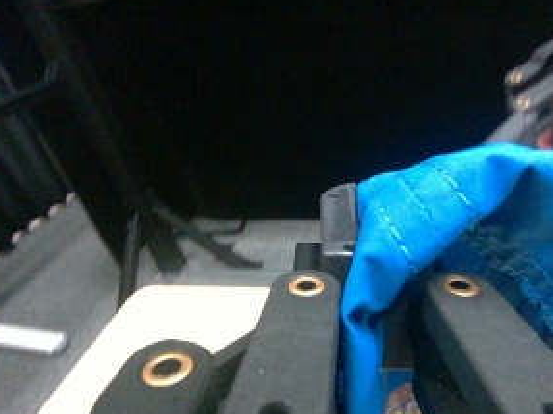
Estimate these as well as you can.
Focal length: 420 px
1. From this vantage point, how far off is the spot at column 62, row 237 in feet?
7.2 feet.
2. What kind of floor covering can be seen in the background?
Grey, carpet-like flooring
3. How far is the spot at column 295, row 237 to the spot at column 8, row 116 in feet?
3.2 feet.
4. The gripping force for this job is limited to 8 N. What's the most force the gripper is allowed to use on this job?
The gripping force is limited to 8 N.
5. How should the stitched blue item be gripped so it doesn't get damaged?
Pinch a fold of the fabric gently but firmly, and lift slowly so the stitching isn't strained.
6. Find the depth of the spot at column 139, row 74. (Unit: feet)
4.6 feet.
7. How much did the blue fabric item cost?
I can't tell its price from the photo.
